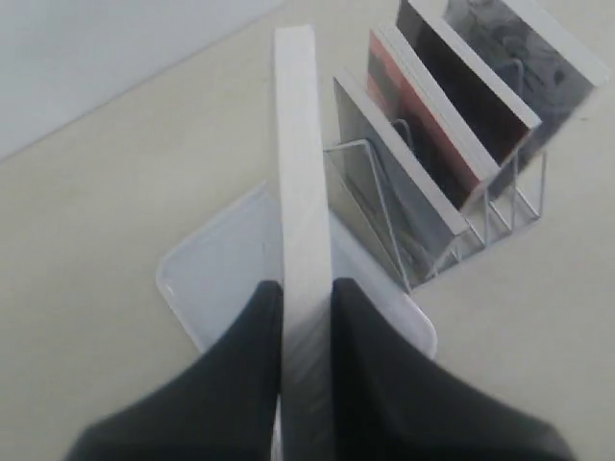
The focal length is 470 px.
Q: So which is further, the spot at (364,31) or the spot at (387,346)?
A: The spot at (364,31)
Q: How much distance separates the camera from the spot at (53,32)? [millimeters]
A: 505 millimetres
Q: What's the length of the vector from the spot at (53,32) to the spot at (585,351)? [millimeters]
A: 624 millimetres
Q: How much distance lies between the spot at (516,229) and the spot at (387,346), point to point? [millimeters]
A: 467 millimetres
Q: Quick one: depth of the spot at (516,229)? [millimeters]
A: 502 millimetres
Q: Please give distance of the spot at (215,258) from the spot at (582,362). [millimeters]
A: 379 millimetres
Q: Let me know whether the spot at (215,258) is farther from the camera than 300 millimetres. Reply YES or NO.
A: YES
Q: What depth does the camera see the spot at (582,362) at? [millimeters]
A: 450 millimetres
